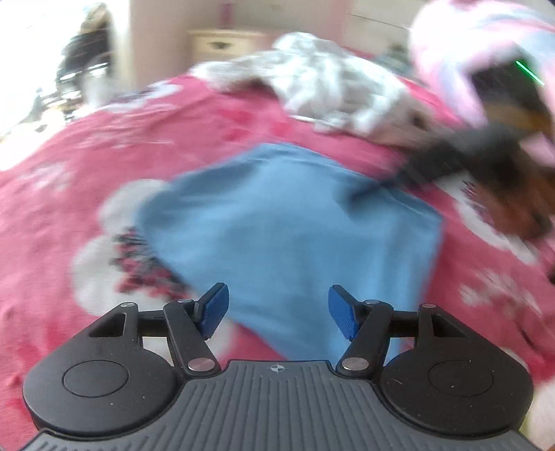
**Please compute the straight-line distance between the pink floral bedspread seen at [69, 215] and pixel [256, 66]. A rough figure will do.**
Looks like 0.52 meters.

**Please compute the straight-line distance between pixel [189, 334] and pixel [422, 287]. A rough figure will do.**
Looks like 0.22 meters.

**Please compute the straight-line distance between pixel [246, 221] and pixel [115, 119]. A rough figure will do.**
Looks like 0.41 meters.

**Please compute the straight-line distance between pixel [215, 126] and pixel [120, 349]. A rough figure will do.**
Looks like 0.43 meters.

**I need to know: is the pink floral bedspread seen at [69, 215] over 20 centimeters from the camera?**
Yep.

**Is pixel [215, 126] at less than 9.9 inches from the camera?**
Nope.

